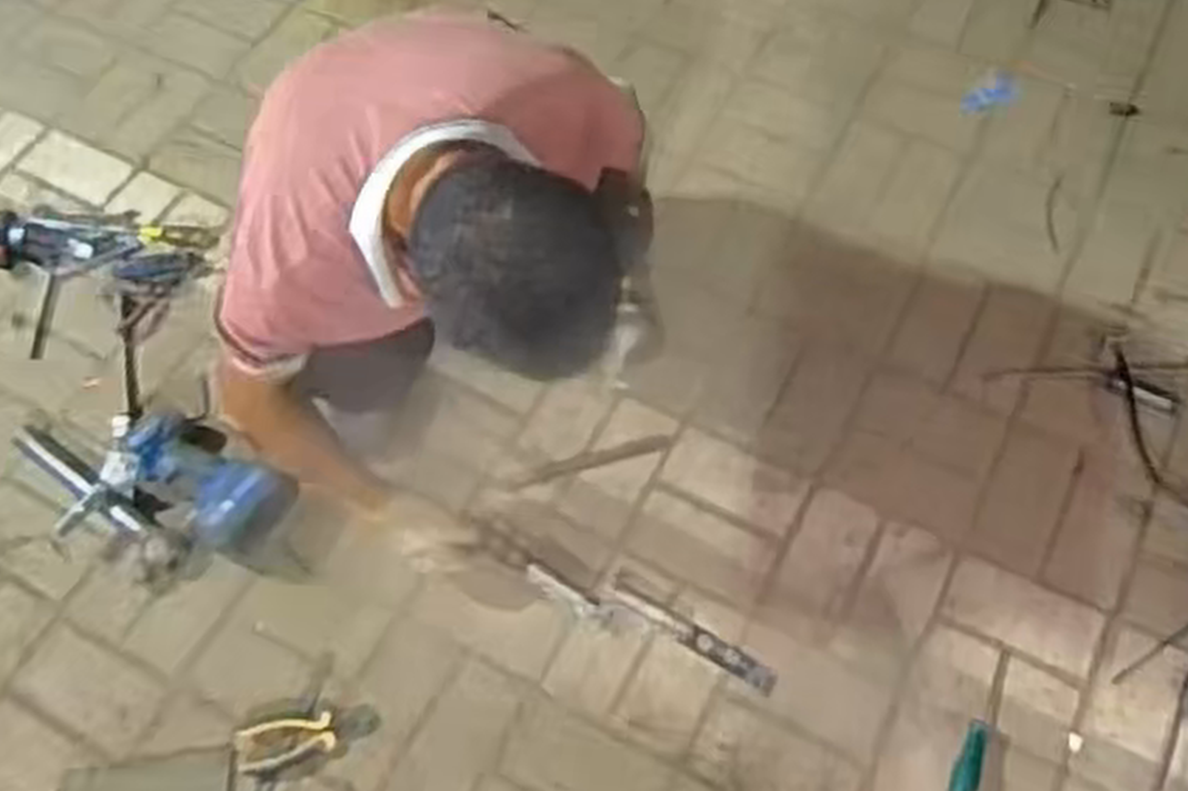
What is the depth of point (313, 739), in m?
1.37
